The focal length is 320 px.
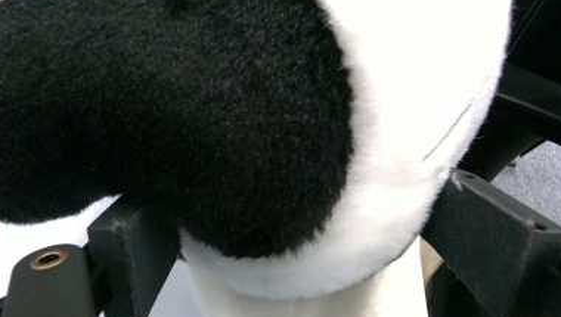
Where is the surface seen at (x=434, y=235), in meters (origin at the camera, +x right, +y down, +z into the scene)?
(0.044, 0.022, 0.092)

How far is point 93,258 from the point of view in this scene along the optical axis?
66mm

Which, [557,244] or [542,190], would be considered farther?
[542,190]

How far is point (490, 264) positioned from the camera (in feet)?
0.240

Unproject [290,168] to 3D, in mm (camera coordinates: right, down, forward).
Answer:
(2, 2, 62)

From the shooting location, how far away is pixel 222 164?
61mm

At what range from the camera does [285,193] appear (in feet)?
0.211

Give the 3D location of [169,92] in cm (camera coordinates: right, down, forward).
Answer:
(-1.9, -1.1, 5.5)

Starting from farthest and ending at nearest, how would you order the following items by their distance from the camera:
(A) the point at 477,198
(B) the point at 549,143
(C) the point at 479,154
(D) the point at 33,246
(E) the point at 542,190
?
1. (B) the point at 549,143
2. (E) the point at 542,190
3. (C) the point at 479,154
4. (D) the point at 33,246
5. (A) the point at 477,198

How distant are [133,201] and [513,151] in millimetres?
466

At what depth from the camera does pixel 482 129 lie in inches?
15.54

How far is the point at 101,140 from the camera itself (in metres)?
0.062

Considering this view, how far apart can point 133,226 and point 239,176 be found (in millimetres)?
27

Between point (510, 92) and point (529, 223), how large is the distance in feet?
1.172

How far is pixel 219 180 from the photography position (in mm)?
63

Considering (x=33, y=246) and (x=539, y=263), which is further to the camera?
(x=33, y=246)

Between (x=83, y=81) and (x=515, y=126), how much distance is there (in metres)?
0.437

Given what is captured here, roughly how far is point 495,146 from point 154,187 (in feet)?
1.475

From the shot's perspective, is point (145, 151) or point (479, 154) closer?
point (145, 151)

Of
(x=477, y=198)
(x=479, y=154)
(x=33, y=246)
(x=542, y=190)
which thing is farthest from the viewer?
(x=542, y=190)

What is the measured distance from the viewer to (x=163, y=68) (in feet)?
0.180

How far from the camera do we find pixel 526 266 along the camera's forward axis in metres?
0.065
